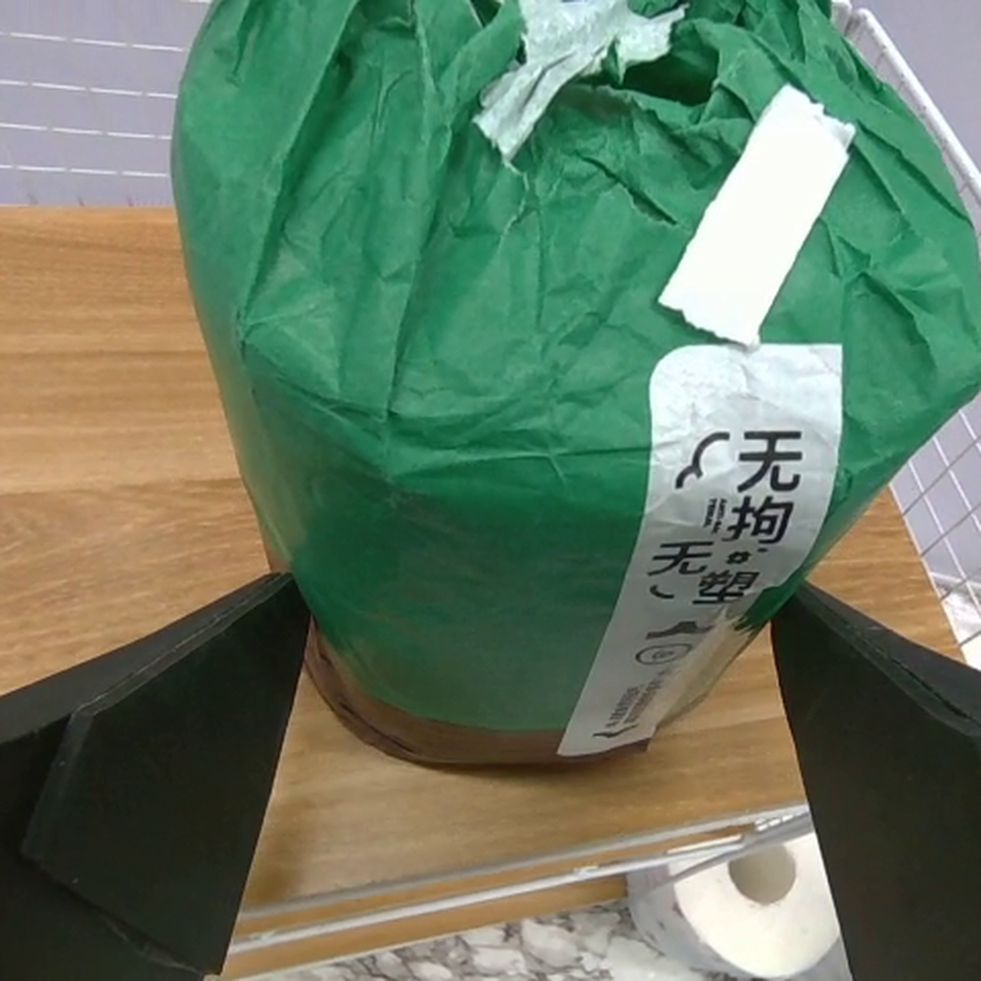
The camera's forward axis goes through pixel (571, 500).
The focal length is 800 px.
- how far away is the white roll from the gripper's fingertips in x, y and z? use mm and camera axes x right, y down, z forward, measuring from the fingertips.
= (106, 215, 294)
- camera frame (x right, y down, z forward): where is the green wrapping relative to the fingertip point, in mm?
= (-6, -35, -76)
